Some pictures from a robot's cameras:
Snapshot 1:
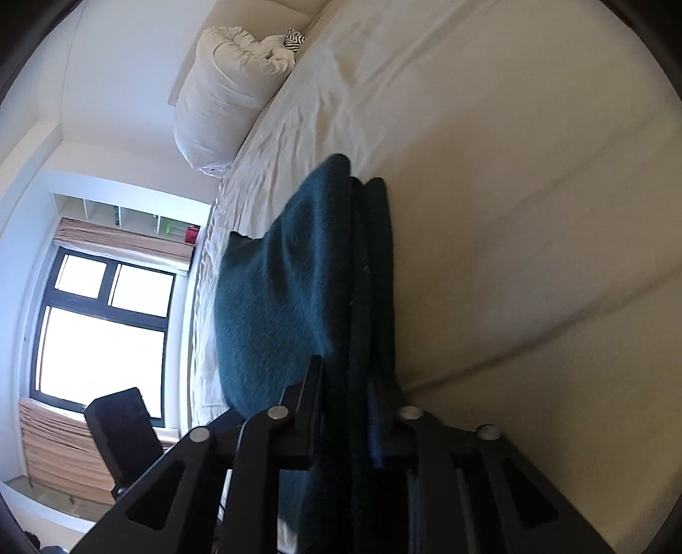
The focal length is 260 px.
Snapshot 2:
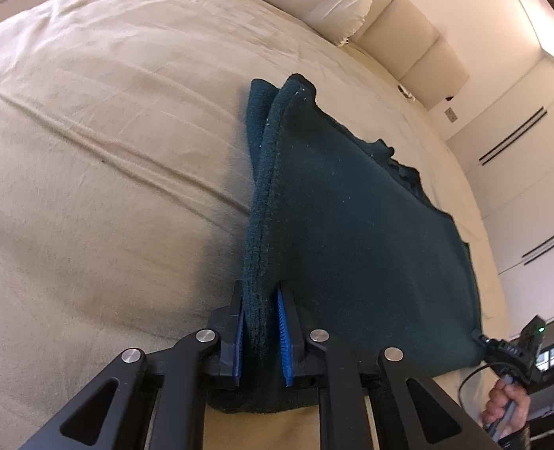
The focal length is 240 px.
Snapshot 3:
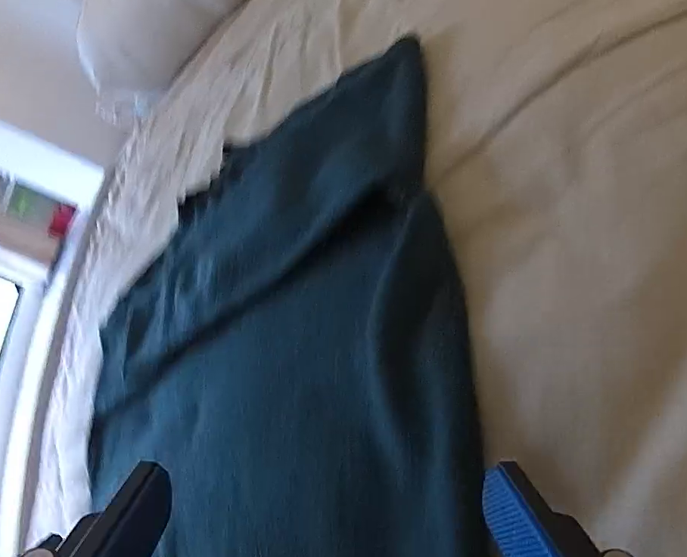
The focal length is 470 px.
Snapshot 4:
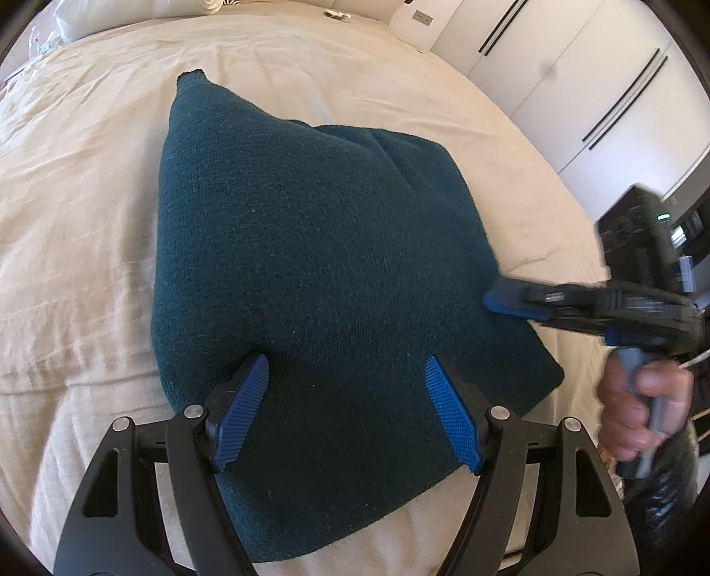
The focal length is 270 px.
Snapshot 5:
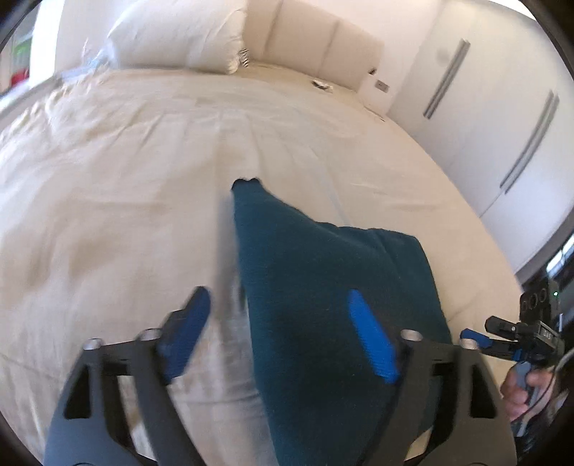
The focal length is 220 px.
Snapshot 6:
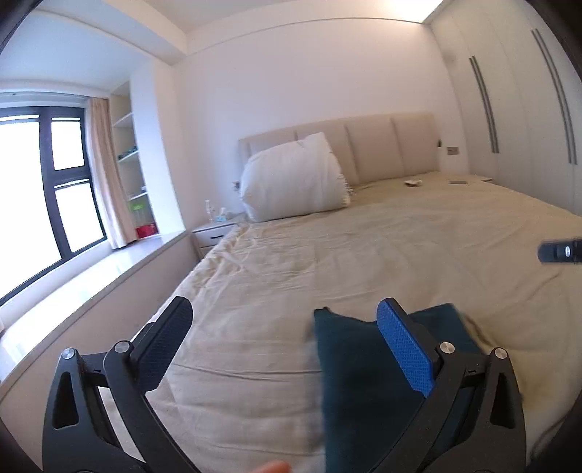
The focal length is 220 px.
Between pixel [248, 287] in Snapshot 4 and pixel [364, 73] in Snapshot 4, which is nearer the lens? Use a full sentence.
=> Between pixel [364, 73] in Snapshot 4 and pixel [248, 287] in Snapshot 4, the lens is nearest to pixel [248, 287] in Snapshot 4.
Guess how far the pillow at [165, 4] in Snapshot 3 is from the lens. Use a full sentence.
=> The camera is separated from the pillow at [165, 4] in Snapshot 3 by 1032 millimeters.
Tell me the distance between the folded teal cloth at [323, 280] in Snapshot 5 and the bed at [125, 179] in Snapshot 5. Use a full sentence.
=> The direct distance between the folded teal cloth at [323, 280] in Snapshot 5 and the bed at [125, 179] in Snapshot 5 works out to 248 millimeters.
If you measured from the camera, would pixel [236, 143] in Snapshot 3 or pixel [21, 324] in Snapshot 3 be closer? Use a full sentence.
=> Of pixel [21, 324] in Snapshot 3 and pixel [236, 143] in Snapshot 3, the one nearer the lens is pixel [236, 143] in Snapshot 3.
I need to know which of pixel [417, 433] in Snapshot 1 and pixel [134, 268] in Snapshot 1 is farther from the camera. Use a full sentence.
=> Ranking pixel [417, 433] in Snapshot 1 and pixel [134, 268] in Snapshot 1 by depth, the farther comes out as pixel [134, 268] in Snapshot 1.
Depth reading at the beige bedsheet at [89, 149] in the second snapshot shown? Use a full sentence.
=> The camera sees the beige bedsheet at [89, 149] in the second snapshot shown at a depth of 101 millimeters.
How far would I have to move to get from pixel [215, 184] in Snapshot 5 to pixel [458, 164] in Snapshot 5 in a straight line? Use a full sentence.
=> The segment joining pixel [215, 184] in Snapshot 5 and pixel [458, 164] in Snapshot 5 has a length of 2009 millimeters.
